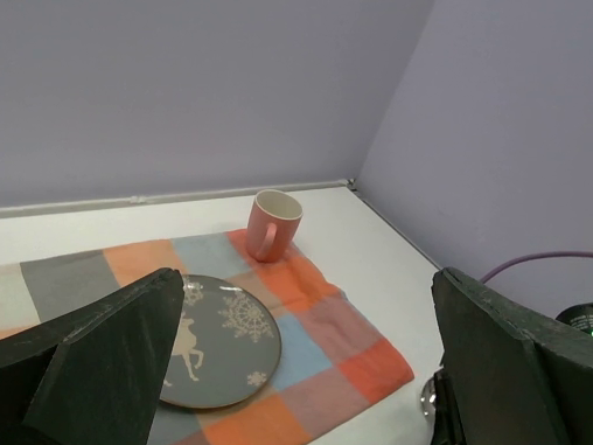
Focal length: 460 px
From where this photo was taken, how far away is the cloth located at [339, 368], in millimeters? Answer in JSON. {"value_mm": 634}
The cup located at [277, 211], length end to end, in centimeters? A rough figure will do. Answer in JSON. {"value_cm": 12}
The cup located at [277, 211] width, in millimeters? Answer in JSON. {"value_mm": 77}
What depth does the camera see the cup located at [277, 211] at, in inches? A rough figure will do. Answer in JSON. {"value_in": 30}
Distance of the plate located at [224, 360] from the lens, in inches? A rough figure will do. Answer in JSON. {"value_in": 23}
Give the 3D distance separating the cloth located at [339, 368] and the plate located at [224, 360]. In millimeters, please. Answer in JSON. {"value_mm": 161}
